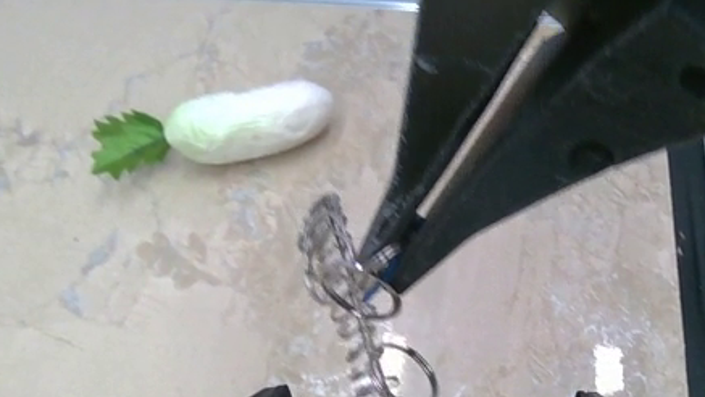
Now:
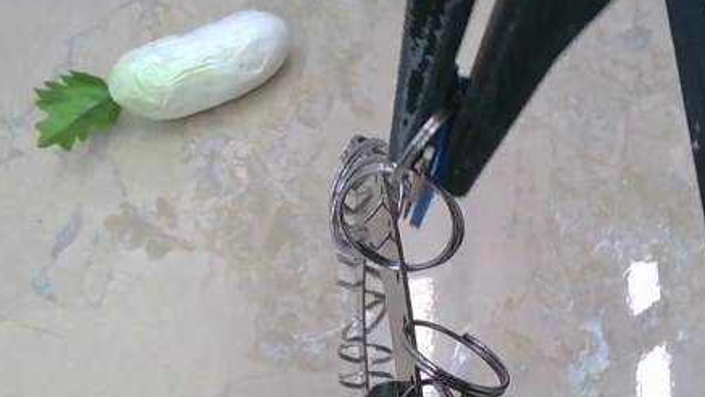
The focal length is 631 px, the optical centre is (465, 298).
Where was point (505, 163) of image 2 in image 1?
[512, 245]
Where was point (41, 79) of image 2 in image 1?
[98, 112]
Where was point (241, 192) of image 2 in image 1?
[269, 238]
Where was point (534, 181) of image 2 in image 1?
[536, 264]
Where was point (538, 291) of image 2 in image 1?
[529, 363]
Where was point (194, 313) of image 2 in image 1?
[211, 343]
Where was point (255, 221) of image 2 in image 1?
[279, 267]
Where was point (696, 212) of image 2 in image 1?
[675, 310]
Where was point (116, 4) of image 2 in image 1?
[176, 54]
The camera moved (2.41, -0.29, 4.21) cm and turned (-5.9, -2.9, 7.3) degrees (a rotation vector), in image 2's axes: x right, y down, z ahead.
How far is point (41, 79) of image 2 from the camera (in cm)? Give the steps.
In image 1: (98, 112)
Lens distortion: small
Without the rotation = (98, 112) rotated by (5.9, 2.9, -7.3) degrees = (104, 93)
Disparity in x = 104 - 41 = 63 px
Pixels from centre = 104 - 465 = -361 px
Depth = (focal length * move right - pixels from centre * move ahead) / disparity = (631 * 2.41 - (-361) * 4.21) / 63 = (1520.71 - (-1519.81)) / 63 = 3040.52 / 63 = 48.3 cm
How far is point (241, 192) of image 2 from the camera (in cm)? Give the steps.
In image 1: (269, 238)
Lens distortion: small
Without the rotation = (269, 238) rotated by (5.9, 2.9, -7.3) degrees = (291, 197)
Disparity in x = 291 - 241 = 50 px
Pixels from centre = 291 - 465 = -174 px
Depth = (focal length * move right - pixels from centre * move ahead) / disparity = (631 * 2.41 - (-174) * 4.21) / 50 = (1520.71 - (-732.54)) / 50 = 2253.25 / 50 = 45.1 cm
